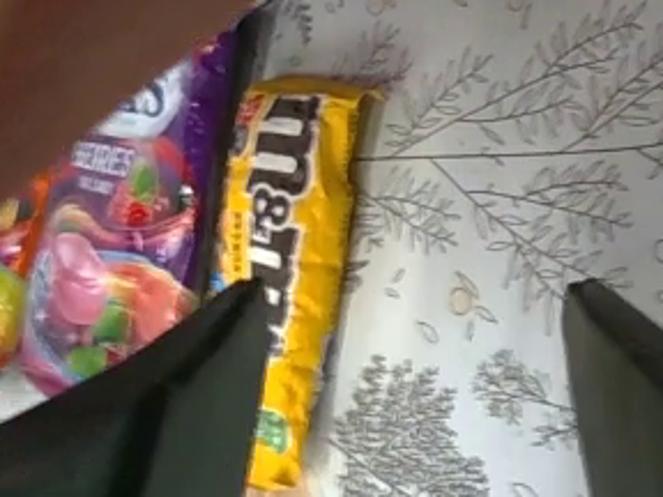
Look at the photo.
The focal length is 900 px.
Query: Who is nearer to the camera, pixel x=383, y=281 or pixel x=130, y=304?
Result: Pixel x=383, y=281
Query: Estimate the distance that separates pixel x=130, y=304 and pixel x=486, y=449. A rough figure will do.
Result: Roughly 0.15 metres
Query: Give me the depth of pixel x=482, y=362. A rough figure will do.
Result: Roughly 0.24 metres
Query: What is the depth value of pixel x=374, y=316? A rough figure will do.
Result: Roughly 0.27 metres
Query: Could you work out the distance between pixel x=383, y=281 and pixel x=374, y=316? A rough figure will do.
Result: Roughly 0.01 metres
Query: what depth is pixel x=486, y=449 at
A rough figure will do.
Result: Roughly 0.23 metres
